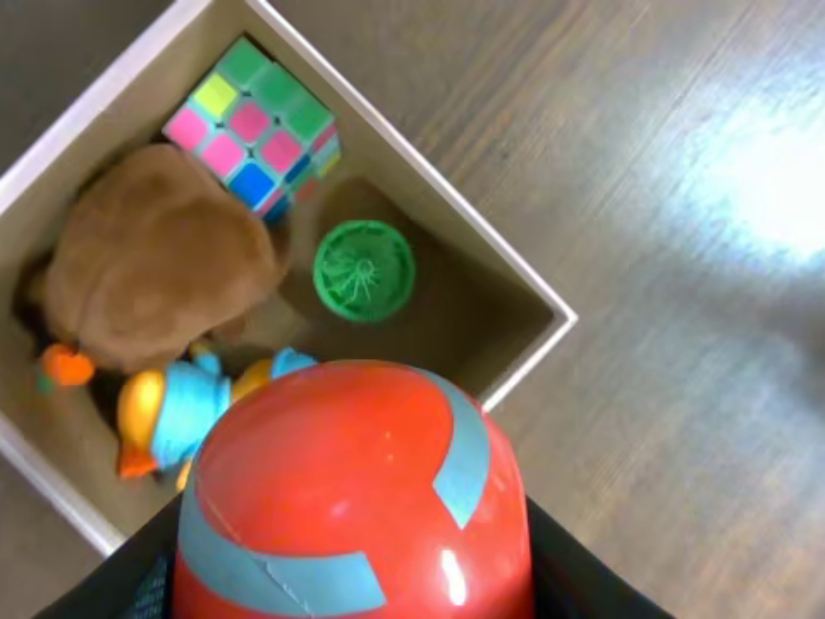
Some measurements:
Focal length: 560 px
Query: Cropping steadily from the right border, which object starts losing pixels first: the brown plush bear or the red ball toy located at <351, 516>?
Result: The red ball toy
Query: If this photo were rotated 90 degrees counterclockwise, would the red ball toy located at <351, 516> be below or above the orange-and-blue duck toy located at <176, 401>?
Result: Above
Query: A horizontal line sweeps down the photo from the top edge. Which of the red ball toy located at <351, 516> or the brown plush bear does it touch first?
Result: The brown plush bear
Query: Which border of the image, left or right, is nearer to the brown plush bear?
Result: Left
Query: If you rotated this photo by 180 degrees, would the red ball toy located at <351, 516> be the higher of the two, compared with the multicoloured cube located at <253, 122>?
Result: Yes
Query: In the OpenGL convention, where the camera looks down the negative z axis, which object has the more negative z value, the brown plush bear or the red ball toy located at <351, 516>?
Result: The brown plush bear
